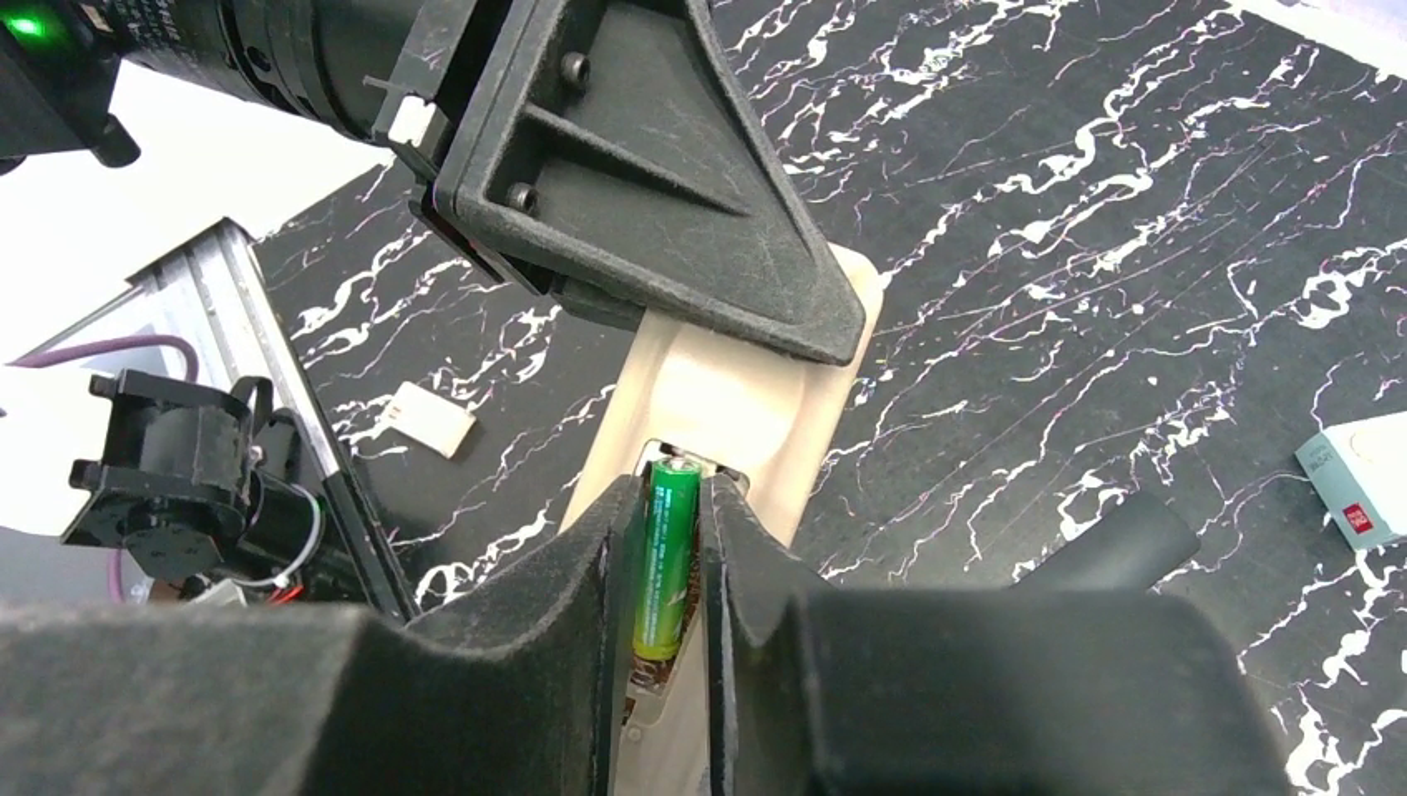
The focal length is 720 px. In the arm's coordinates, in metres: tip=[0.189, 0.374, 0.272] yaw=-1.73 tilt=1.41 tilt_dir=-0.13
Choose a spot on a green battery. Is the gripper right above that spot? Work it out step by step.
Green battery: pixel (676, 476)
Spot straight below the gripper: (666, 490)
Error right in the picture ≈ 0.003 m
Error up in the picture ≈ 0.000 m
Picture right, in the arm's axes = (cos(yaw), sin(yaw)) = (cos(-1.73), sin(-1.73)) = (-0.159, -0.987)
Picture up, in the arm's axes = (-sin(yaw), cos(yaw)) = (0.987, -0.159)
Move = error right × picture right + error up × picture up = 0.003 × (-0.159, -0.987) + 0.000 × (0.987, -0.159) = (0.000, -0.003) m
New position = tip + move = (0.189, 0.374) + (0.000, -0.003) = (0.189, 0.371) m
Length of the move = √(0.000² + (-0.003)²) = 0.003 m
Lined up (within 0.02 m)? 0.003 < 0.02, so yes
